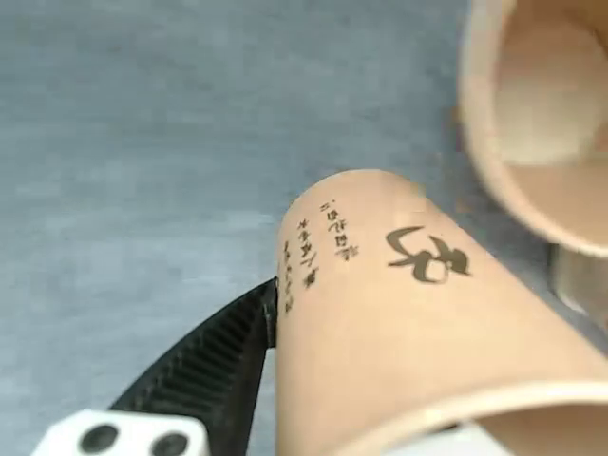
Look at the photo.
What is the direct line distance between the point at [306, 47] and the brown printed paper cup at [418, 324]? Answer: 4.8 inches
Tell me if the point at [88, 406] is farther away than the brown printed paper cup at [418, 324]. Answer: yes
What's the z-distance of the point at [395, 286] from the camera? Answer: 3.4 inches
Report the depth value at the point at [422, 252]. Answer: 3.7 inches
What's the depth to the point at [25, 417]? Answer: 9.2 inches
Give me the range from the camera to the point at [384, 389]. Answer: 2.6 inches
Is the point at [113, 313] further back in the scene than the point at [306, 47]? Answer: yes
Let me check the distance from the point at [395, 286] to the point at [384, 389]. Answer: 0.9 inches
